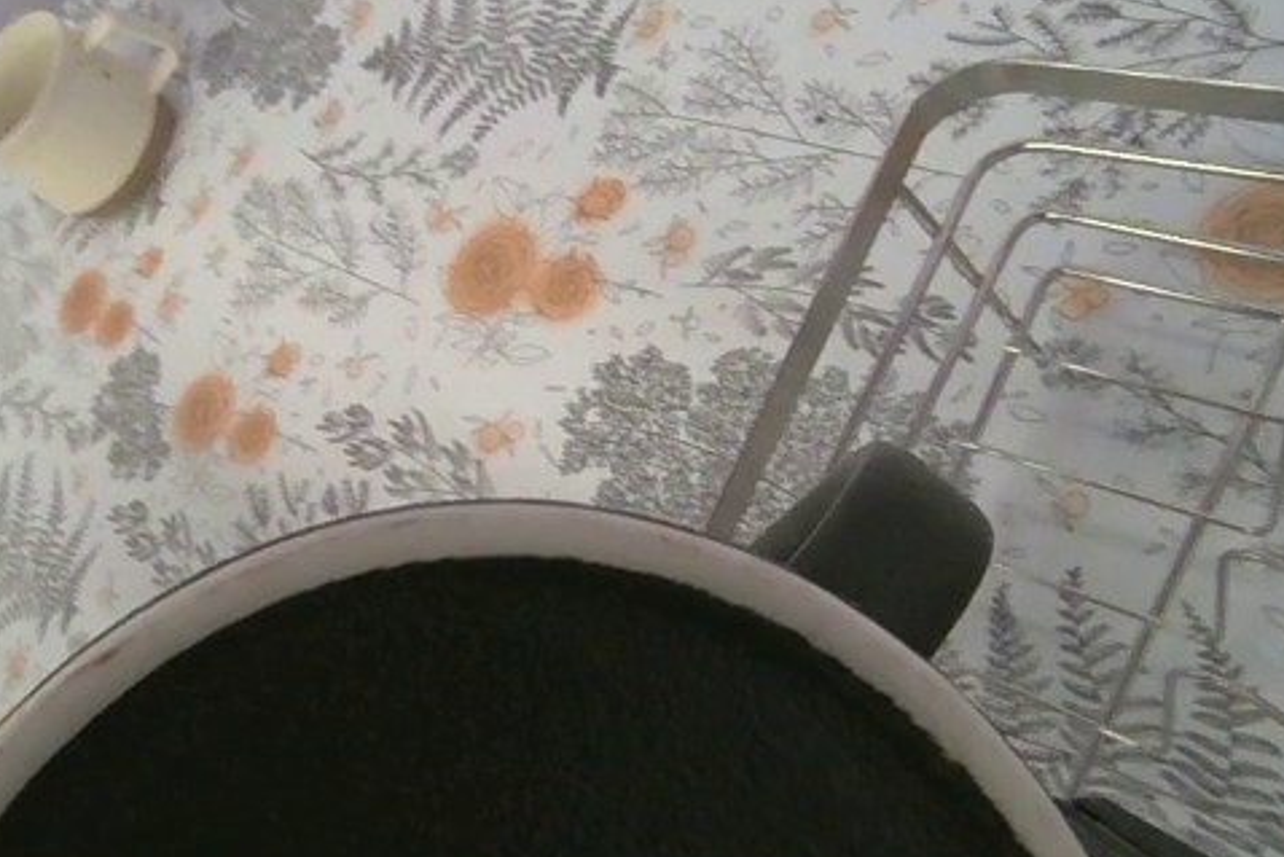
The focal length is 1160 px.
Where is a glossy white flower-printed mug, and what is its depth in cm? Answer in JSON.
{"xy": [60, 106], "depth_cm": 60.6}
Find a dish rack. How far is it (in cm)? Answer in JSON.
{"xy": [1183, 382], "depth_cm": 33.0}
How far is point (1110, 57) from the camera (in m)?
0.370
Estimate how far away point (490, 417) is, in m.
0.469
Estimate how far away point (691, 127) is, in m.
0.455
